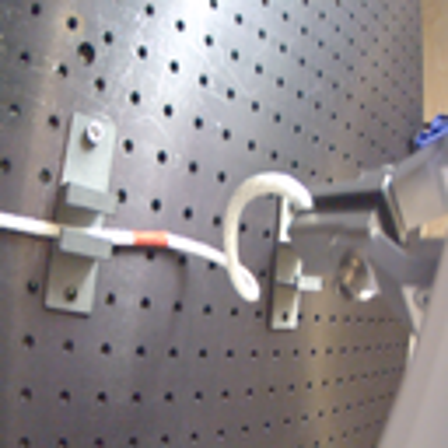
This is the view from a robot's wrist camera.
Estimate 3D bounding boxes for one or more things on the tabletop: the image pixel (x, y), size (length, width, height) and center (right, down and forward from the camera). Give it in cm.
- gray metal bracket: [85, 201], [8.8, 2.9, 2.9], [-7.9, -0.4, 19.7] cm

